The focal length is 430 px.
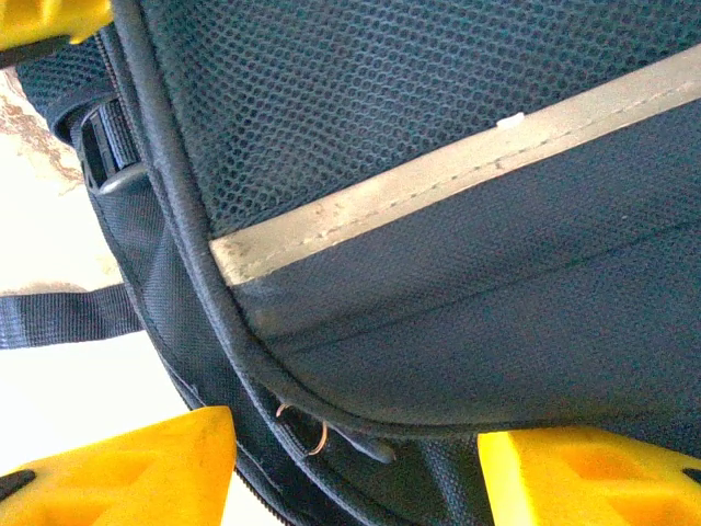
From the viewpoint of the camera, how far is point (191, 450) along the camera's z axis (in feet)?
0.236

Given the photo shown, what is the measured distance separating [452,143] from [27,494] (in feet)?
0.268

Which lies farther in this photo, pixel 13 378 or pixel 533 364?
pixel 13 378

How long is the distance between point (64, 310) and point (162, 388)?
0.199ft

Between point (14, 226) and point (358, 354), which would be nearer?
point (358, 354)

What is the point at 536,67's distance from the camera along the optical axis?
6.8 cm

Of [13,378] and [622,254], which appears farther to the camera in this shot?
[13,378]

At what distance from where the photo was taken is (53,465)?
0.067m

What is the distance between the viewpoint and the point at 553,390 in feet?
0.253

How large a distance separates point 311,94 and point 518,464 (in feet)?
0.234

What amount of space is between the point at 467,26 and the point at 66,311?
21.0cm

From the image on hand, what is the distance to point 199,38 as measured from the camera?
2.99 inches

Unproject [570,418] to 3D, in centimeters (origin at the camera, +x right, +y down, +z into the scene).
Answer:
(4.1, 2.9, 8.0)

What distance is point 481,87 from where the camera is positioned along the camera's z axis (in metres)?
0.070

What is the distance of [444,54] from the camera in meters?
0.070

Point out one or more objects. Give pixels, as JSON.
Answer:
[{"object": "small zip puller", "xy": [377, 449]}]

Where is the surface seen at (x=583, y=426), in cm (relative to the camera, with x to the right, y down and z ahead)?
(4.1, 2.9, 7.6)

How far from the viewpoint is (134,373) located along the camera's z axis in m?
0.194
